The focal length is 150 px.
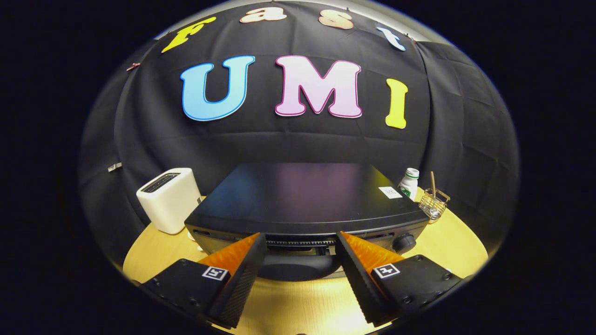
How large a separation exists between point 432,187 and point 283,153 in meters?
0.592

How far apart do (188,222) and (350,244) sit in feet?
0.607

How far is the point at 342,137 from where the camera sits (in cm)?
60.8

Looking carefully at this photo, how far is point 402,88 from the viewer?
55.5cm

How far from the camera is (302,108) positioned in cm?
53.2

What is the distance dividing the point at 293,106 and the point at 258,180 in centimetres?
40.7

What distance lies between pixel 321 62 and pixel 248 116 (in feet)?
1.296

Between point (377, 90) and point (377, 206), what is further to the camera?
point (377, 90)

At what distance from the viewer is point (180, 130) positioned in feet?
1.478

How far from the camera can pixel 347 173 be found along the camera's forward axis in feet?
0.944

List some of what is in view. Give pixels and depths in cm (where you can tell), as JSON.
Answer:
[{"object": "green label", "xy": [406, 192]}, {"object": "round knob", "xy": [404, 243], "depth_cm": 15.3}, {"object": "small wire basket", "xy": [433, 204]}, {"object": "wooden table", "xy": [447, 242]}, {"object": "black toaster oven", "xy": [302, 195], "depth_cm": 21.4}, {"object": "white slot toaster", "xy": [170, 199]}]

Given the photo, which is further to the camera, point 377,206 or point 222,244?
point 377,206

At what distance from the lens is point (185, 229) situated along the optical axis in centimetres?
34.0

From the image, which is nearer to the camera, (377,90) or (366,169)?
(366,169)

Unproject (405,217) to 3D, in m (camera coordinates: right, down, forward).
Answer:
(0.136, 0.066, 0.157)

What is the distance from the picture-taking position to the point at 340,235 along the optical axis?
5.24 inches

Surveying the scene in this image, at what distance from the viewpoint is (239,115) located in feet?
1.624

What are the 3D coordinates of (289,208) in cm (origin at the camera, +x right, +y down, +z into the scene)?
(-1.5, 4.9, 18.5)
